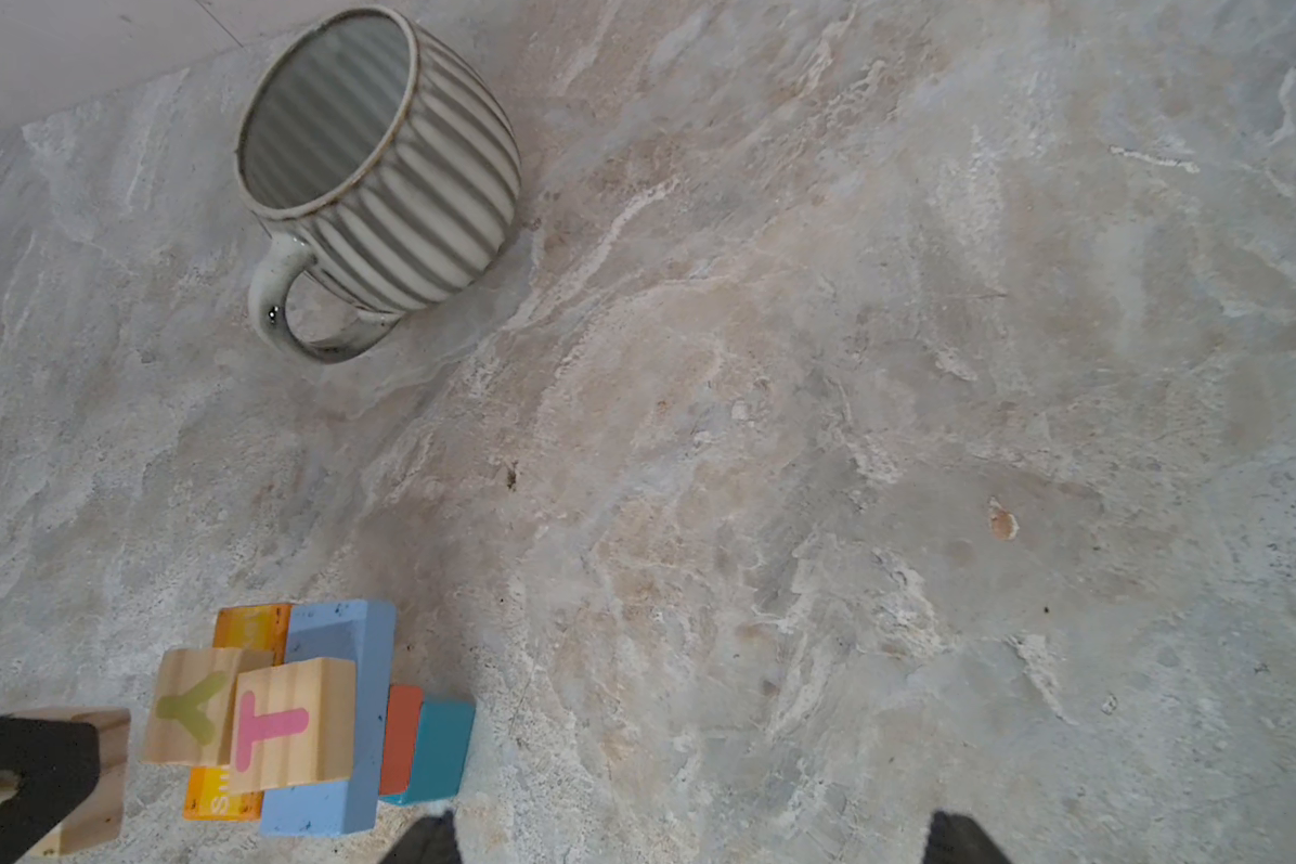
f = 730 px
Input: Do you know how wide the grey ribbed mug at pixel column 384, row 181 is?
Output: 9.4 cm
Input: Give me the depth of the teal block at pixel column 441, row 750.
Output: 24.7 cm
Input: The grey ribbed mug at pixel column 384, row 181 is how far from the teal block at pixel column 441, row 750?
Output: 18.3 cm
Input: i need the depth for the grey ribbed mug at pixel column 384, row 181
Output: 25.4 cm
